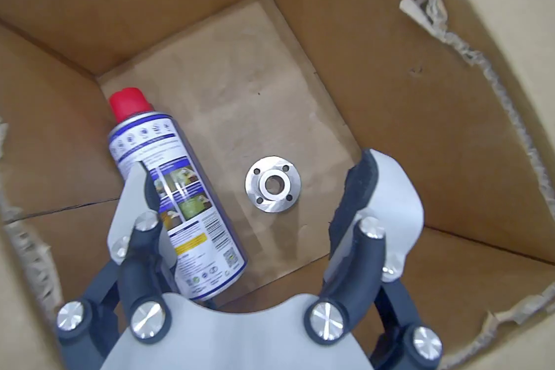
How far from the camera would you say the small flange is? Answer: 246 millimetres.
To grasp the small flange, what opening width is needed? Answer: 58 millimetres.
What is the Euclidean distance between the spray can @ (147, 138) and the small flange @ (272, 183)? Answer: 127 millimetres.
